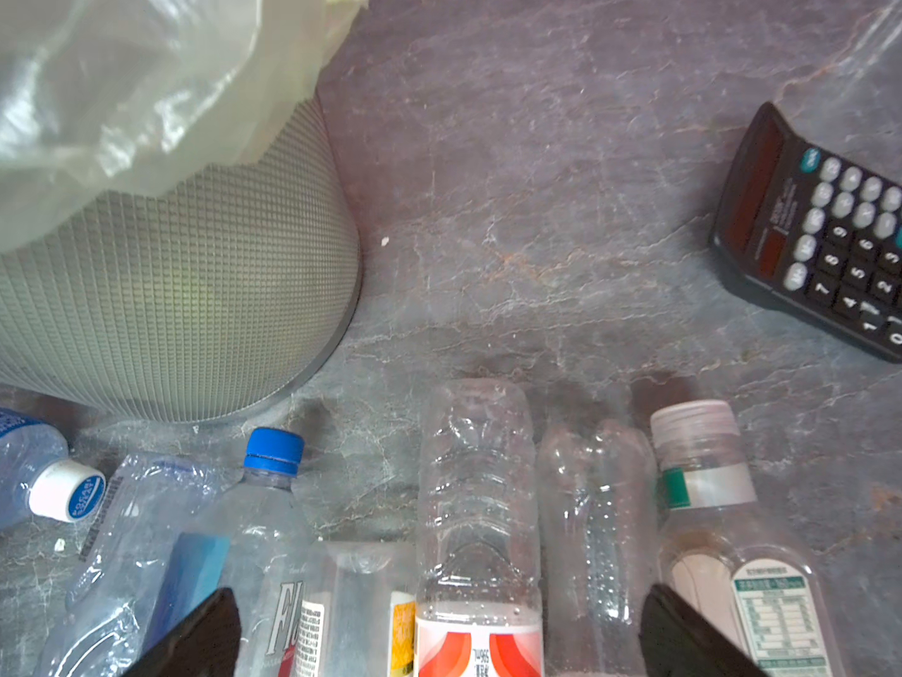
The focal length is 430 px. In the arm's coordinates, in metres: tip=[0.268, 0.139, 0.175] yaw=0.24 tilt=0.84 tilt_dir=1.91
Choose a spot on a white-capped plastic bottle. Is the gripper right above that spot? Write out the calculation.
White-capped plastic bottle: at (477, 676)
Going straight down, the gripper lands at: (462, 582)
Error right in the picture ≈ 0.005 m
Error up in the picture ≈ -0.033 m
Picture right, in the arm's axes = (cos(yaw), sin(yaw)) = (cos(0.24), sin(0.24)) = (0.971, 0.238)
Picture up, in the arm's axes = (-sin(yaw), cos(yaw)) = (-0.238, 0.971)
Move = error right × picture right + error up × picture up = 0.005 × (0.971, 0.238) + (-0.033) × (-0.238, 0.971) = (0.013, -0.031) m
Goal = tip + move = (0.268, 0.139) + (0.013, -0.031) = (0.281, 0.108) m
Length of the move = √(0.013² + (-0.031)²) = 0.034 m
Lined up (within 0.02 m)? 0.034 ≥ 0.02, so no
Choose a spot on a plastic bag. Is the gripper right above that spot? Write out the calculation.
Plastic bag: at (14, 106)
Going straight down, the gripper lands at: (462, 582)
Error right in the picture ≈ -0.068 m
Error up in the picture ≈ 0.079 m
Picture right, in the arm's axes = (cos(yaw), sin(yaw)) = (cos(0.24), sin(0.24)) = (0.971, 0.238)
Picture up, in the arm's axes = (-sin(yaw), cos(yaw)) = (-0.238, 0.971)
Move = error right × picture right + error up × picture up = -0.068 × (0.971, 0.238) + 0.079 × (-0.238, 0.971) = (-0.085, 0.061) m
Goal = tip + move = (0.268, 0.139) + (-0.085, 0.061) = (0.183, 0.200) m
Length of the move = √((-0.085)² + 0.061²) = 0.105 m
Lined up (within 0.02 m)? 0.105 ≥ 0.02, so no
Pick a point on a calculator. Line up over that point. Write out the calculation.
Calculator: at (827, 241)
Going straight down, the gripper lands at: (462, 582)
Error right in the picture ≈ 0.235 m
Error up in the picture ≈ 0.185 m
Picture right, in the arm's axes = (cos(yaw), sin(yaw)) = (cos(0.24), sin(0.24)) = (0.971, 0.238)
Picture up, in the arm's axes = (-sin(yaw), cos(yaw)) = (-0.238, 0.971)
Move = error right × picture right + error up × picture up = 0.235 × (0.971, 0.238) + 0.185 × (-0.238, 0.971) = (0.184, 0.236) m
Goal = tip + move = (0.268, 0.139) + (0.184, 0.236) = (0.452, 0.375) m
Length of the move = √(0.184² + 0.236²) = 0.299 m
Lined up before moving (within 0.02 m)? 0.299 ≥ 0.02, so no
